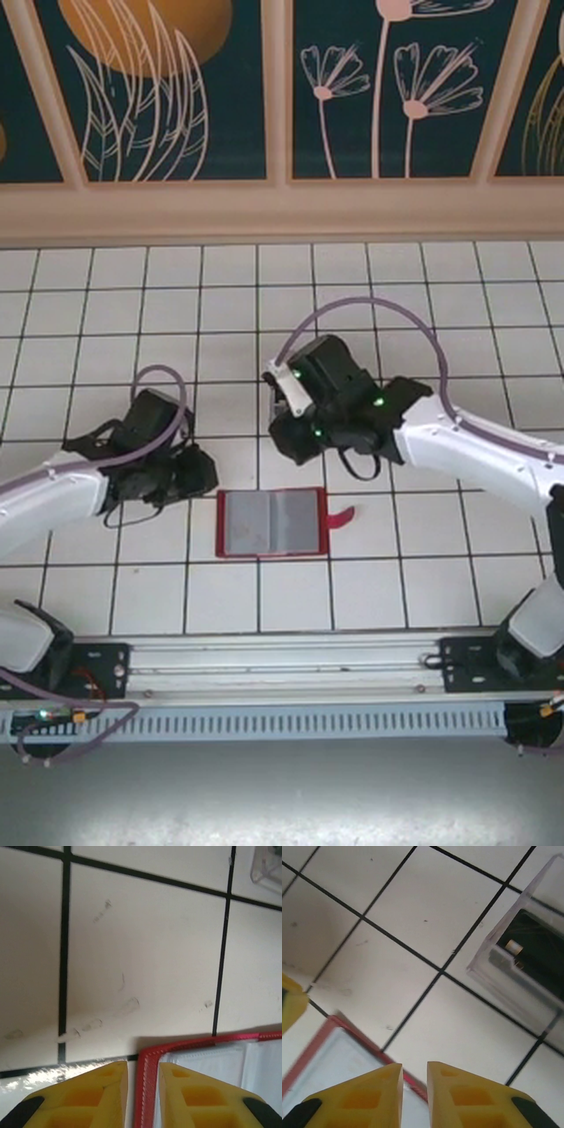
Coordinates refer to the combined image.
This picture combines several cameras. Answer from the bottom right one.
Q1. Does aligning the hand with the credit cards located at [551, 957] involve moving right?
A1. Yes.

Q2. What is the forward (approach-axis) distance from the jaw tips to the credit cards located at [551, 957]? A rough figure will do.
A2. Approximately 8 centimetres.

